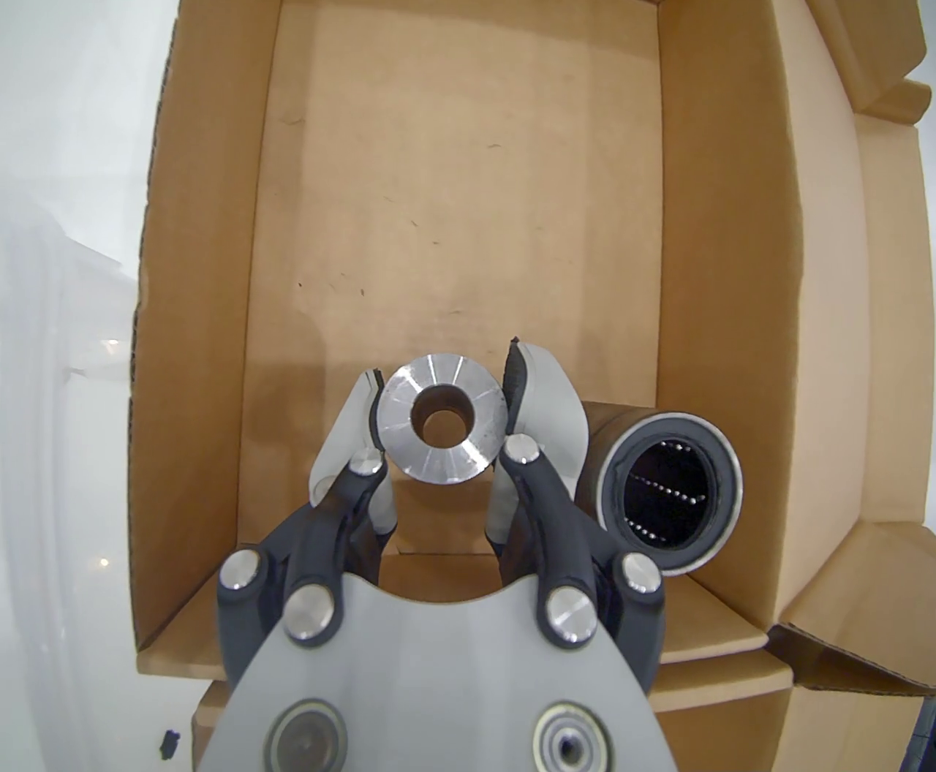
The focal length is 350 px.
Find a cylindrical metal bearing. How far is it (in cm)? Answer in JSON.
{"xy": [401, 414], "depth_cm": 11.1}
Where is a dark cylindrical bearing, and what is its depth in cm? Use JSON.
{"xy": [661, 478], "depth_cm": 11.7}
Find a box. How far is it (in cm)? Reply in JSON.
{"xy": [664, 197], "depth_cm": 17.8}
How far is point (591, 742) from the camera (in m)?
0.043
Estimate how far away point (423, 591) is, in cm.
13.9
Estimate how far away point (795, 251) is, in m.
0.118
